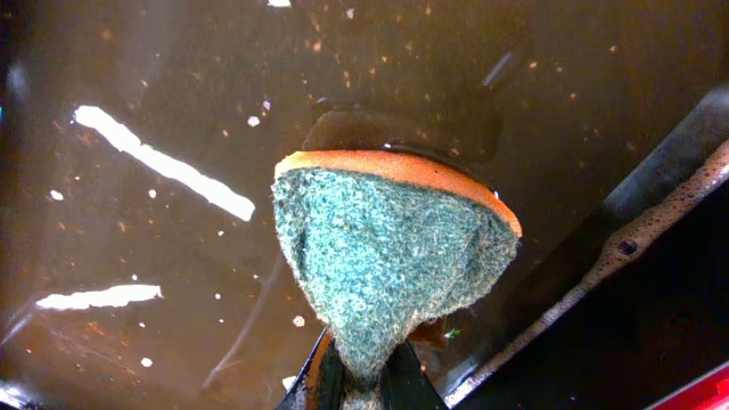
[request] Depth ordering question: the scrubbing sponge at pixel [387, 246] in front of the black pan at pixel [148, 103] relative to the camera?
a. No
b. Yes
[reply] b
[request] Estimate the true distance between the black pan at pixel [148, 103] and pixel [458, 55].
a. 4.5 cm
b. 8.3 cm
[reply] b
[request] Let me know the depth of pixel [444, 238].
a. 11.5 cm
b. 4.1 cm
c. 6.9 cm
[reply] c
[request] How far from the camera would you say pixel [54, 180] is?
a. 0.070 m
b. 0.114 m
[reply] b
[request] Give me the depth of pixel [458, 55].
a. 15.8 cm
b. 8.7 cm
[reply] b
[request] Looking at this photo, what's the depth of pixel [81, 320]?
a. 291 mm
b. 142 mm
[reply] b
